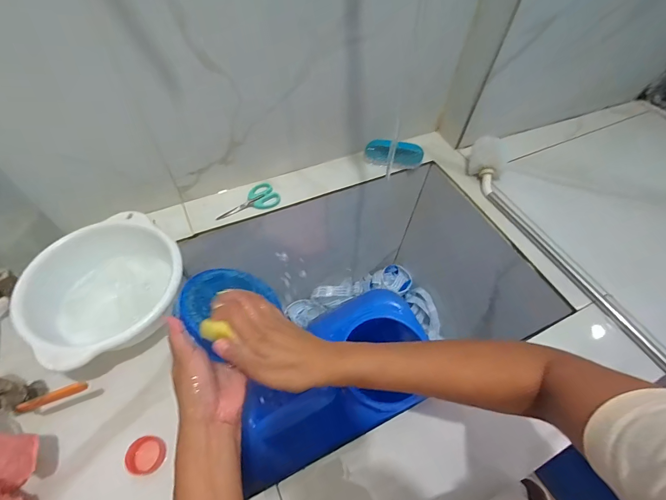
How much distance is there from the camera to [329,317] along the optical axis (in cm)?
47.2

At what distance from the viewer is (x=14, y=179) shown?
48.1cm

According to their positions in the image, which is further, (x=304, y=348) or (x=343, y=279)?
(x=343, y=279)

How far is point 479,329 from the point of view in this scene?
0.78 meters

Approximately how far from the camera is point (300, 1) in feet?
1.50

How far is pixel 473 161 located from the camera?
68.6 centimetres

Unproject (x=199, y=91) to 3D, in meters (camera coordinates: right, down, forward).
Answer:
(-0.199, -0.237, 0.494)

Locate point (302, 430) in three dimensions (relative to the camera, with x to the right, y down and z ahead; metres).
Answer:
(-0.040, 0.231, 0.423)

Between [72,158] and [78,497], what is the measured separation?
18.70 inches

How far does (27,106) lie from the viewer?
479 mm

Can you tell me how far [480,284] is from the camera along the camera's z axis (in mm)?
727

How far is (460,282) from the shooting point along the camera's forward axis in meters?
0.79

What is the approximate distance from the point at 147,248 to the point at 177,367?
0.860 ft

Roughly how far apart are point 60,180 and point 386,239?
2.296ft

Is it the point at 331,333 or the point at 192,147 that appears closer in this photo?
the point at 331,333

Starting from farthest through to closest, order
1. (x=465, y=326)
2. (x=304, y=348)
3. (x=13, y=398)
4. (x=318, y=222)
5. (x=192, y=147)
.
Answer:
(x=465, y=326), (x=318, y=222), (x=192, y=147), (x=13, y=398), (x=304, y=348)

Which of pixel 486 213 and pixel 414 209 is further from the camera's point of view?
pixel 414 209

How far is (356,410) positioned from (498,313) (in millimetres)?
434

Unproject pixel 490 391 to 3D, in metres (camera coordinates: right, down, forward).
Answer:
(0.138, 0.124, 0.291)

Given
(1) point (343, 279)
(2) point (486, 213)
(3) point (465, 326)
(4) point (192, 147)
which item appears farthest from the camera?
(1) point (343, 279)

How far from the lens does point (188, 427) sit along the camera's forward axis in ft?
0.97

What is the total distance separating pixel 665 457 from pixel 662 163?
1120mm

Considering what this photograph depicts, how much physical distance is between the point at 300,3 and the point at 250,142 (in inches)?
8.94
